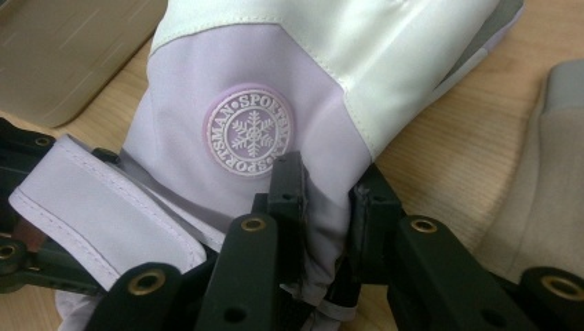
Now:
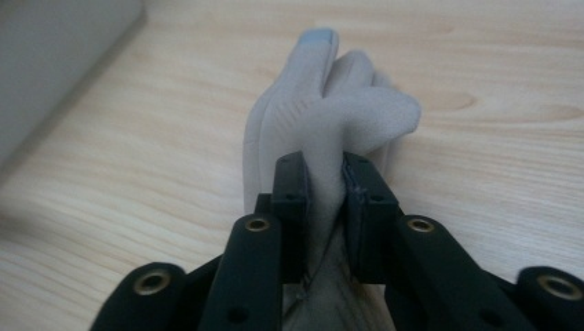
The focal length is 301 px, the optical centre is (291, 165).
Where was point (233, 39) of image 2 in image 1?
out of view
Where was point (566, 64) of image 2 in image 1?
out of view
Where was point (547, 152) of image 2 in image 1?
out of view
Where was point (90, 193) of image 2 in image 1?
hidden
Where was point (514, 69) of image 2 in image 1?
out of view
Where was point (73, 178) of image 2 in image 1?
hidden
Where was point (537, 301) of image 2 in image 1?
on the gripper
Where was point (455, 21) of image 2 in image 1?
out of view
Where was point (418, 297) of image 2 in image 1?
on the gripper
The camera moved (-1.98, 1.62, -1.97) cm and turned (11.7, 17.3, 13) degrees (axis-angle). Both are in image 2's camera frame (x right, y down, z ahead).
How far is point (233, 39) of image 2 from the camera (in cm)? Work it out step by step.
Match in image 1: out of view, so can't triangulate
Depth by eye ≈ 24.0 cm
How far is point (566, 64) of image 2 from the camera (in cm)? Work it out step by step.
Match in image 1: out of view, so can't triangulate
Depth by eye ≈ 17.3 cm
